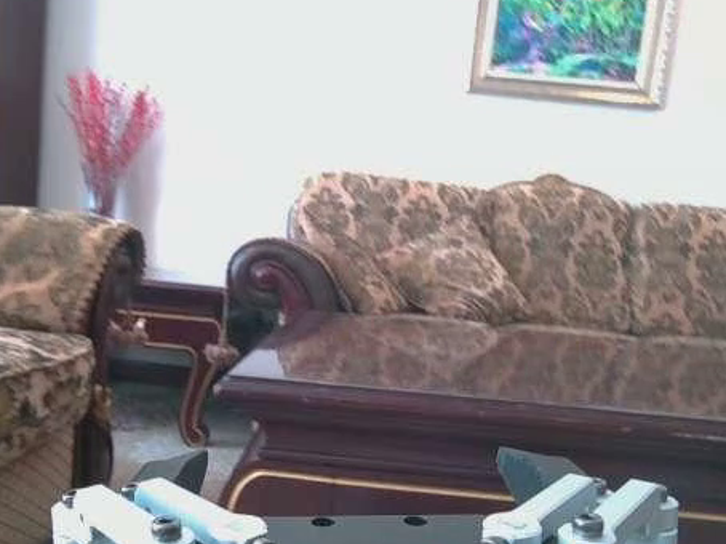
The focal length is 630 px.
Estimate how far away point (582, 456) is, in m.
0.606
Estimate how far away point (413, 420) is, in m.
0.598
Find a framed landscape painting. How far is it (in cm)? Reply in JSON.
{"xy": [578, 12], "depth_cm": 248.6}
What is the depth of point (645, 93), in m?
2.509
